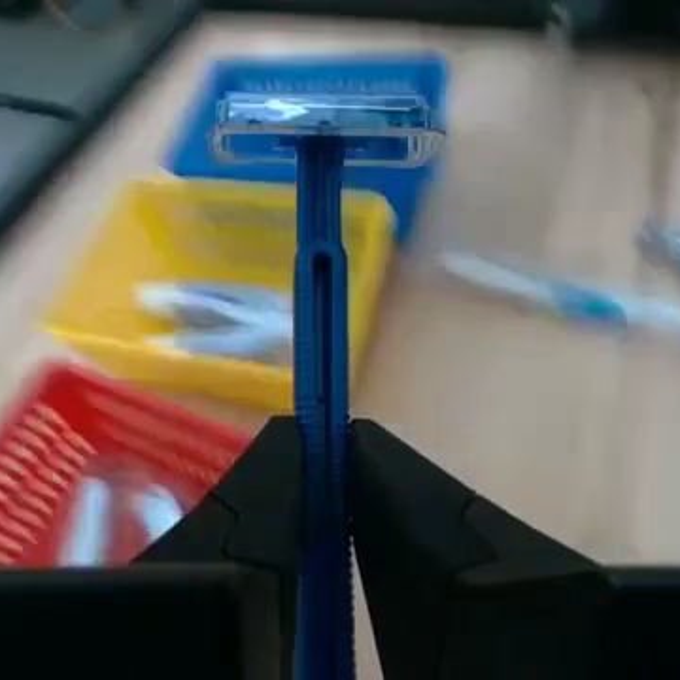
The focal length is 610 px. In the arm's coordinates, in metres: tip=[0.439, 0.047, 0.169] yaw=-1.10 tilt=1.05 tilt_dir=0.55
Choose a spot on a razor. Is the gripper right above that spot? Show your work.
Razor: pixel (320, 284)
Going straight down, the gripper lands at: (326, 452)
Gap right in the image ≈ 0.002 m
Gap up in the image ≈ 0.019 m
Image right, in the arm's axes = (cos(yaw), sin(yaw)) = (cos(-1.10), sin(-1.10)) = (0.454, -0.891)
Image up, in the arm's axes = (-sin(yaw), cos(yaw)) = (0.891, 0.454)
Move = gap right × image right + gap up × image up = 0.002 × (0.454, -0.891) + 0.019 × (0.891, 0.454) = (0.018, 0.007) m
New position = tip + move = (0.439, 0.047) + (0.018, 0.007) = (0.457, 0.054) m
Length of the move = √(0.018² + 0.007²) = 0.019 m
Lined up (within 0.02 m)? 0.019 < 0.02, so yes
